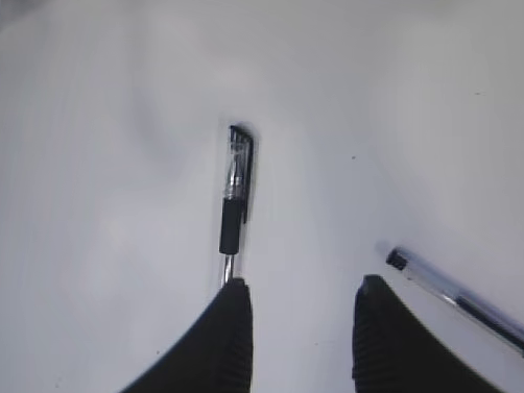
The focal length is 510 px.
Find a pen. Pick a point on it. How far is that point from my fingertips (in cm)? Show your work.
Where the fingertips would meet: at (298, 292), depth ~ 12.1 cm
Pen: at (240, 144), depth ~ 26.3 cm
Forward = object depth - fingertip depth = 26.3 - 12.1 = 14.2 cm
Right of the fingertips ~ -3.1 cm
Down from the fingertips ~ -4.6 cm
Total distance = sqrt(forward**2 + right**2 + down**2) = sqrt(14.2**2 + (-3.1)**2 + (-4.6)**2) = 15.2 cm
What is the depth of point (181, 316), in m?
0.288
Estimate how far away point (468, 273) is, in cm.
26.2
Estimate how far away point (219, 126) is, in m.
0.269
